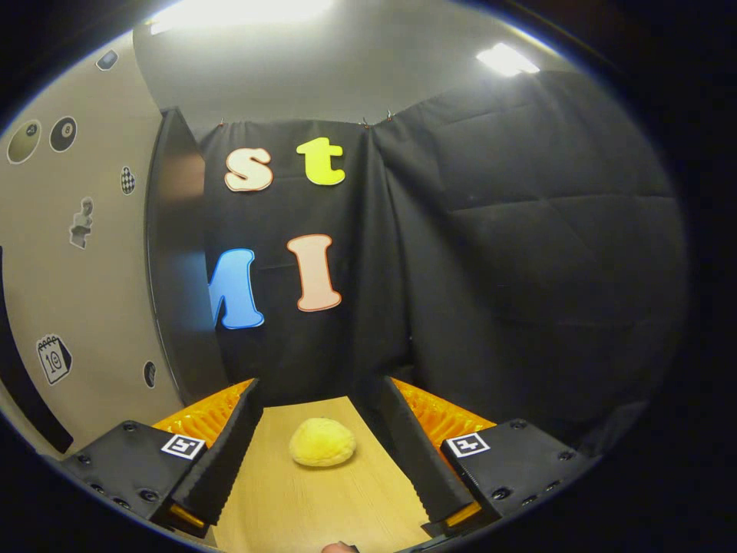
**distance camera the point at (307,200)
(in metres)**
0.887 m.

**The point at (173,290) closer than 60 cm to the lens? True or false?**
True.

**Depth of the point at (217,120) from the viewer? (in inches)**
30.9 in.

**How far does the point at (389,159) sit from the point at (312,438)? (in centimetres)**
116.6 cm.

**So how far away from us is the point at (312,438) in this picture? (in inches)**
18.5 in.

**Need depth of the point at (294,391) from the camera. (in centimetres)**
79.6 cm.

